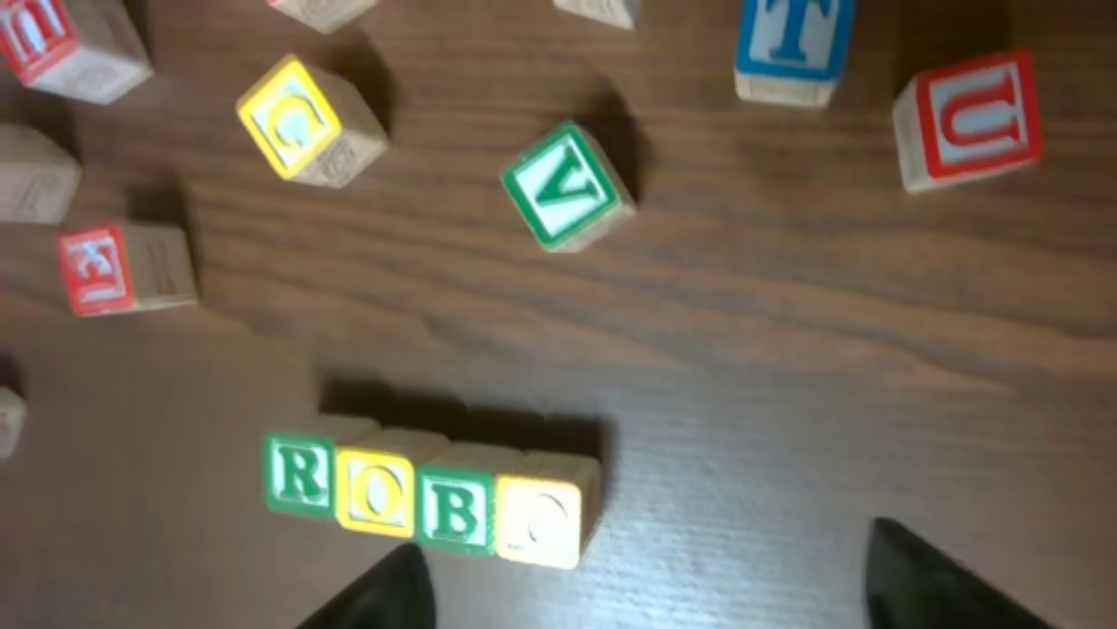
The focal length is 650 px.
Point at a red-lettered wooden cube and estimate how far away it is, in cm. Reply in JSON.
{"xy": [966, 110], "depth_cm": 17.8}
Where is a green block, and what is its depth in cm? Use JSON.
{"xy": [458, 488], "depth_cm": 22.3}
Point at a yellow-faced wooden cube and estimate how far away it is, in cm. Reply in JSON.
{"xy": [307, 116], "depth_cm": 21.5}
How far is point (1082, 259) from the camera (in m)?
0.205
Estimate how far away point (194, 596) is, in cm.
29.0
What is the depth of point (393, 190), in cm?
24.6
